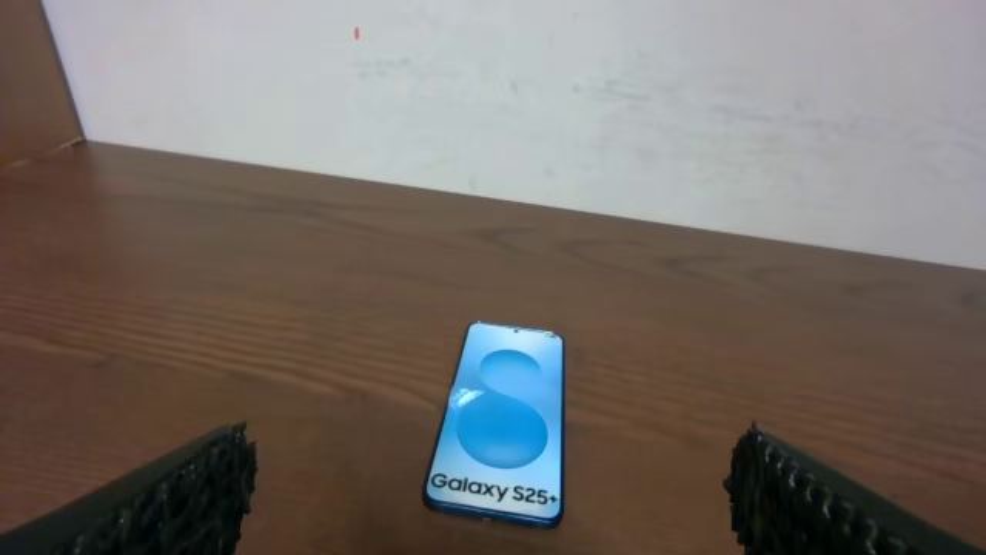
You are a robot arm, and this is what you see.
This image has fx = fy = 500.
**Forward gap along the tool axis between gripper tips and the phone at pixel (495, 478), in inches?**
4.9 in

